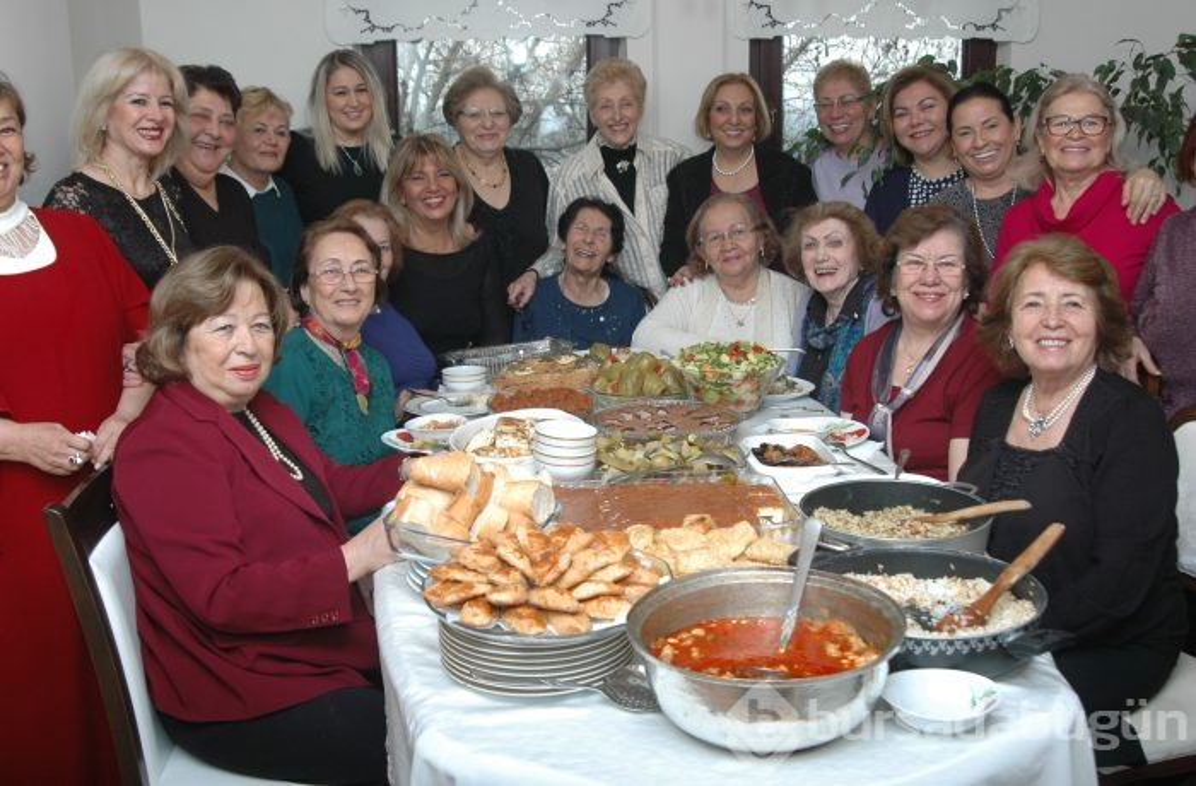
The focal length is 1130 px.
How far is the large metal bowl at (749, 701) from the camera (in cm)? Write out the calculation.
Edge pixels: (626, 632), (905, 632)
Actual size ≈ 31.1 cm
Size in the image = 905 - 626 = 279 px
Distance = focal length × actual size / size in the image = 1130 × 31.1 / 279 = 126.0 cm
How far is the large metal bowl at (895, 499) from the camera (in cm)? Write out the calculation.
Edge pixels: (802, 511), (993, 518)
Actual size ≈ 33.8 cm
Size in the image = √((993 - 802)² + (518 - 511)²) = 191 px
Distance = focal length × actual size / size in the image = 1130 × 33.8 / 191 = 200.0 cm
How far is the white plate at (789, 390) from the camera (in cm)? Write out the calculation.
Edge pixels: (765, 397), (814, 385)
Actual size ≈ 14.9 cm
Size in the image = √((814 - 765)² + (397 - 385)²) = 50 px
Distance = focal length × actual size / size in the image = 1130 × 14.9 / 50 = 336.7 cm
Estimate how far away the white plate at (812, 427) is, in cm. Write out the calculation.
Edge pixels: (767, 423), (869, 435)
Actual size ≈ 25.7 cm
Size in the image = √((869 - 767)² + (435 - 423)²) = 103 px
Distance = focal length × actual size / size in the image = 1130 × 25.7 / 103 = 282.0 cm
